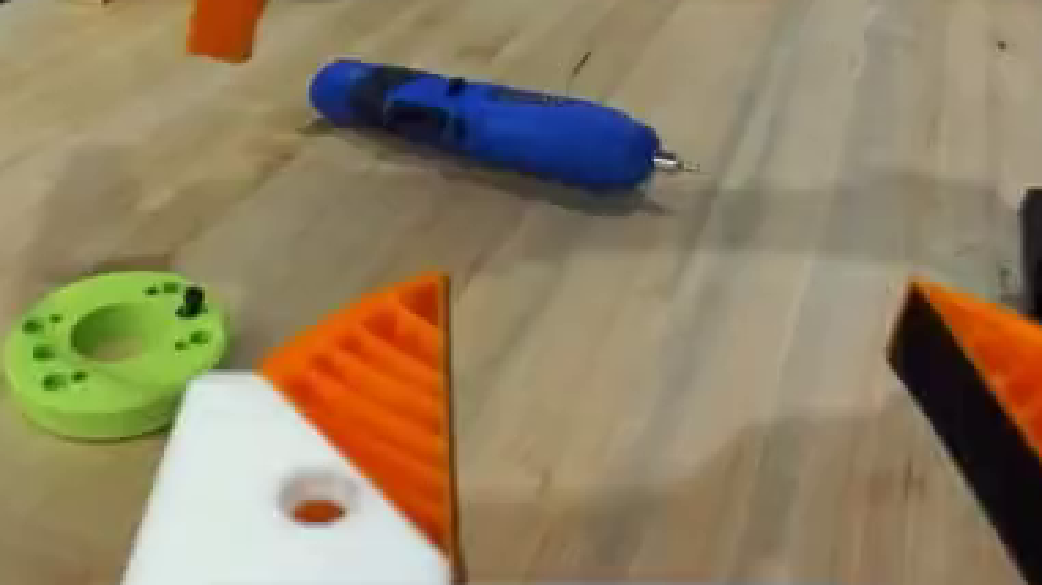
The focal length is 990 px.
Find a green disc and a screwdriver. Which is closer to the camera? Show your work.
Green disc: pixel (105, 351), depth: about 42.0 cm
Screwdriver: pixel (562, 140), depth: about 52.7 cm
Compare the depths: 42.0 < 52.7
Closer: green disc
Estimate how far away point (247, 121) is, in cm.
60.2
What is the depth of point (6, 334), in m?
0.432
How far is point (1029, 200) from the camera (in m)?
0.533
